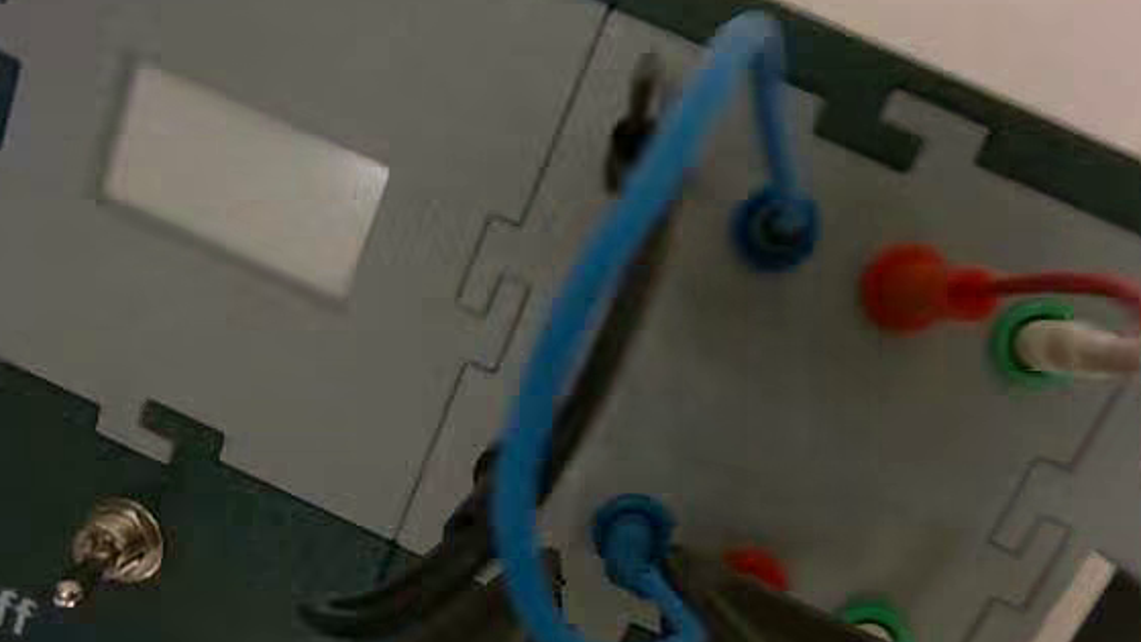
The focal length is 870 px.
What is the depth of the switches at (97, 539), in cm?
16.9
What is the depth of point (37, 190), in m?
0.157
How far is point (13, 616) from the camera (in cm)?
17.7
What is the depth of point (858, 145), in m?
0.137
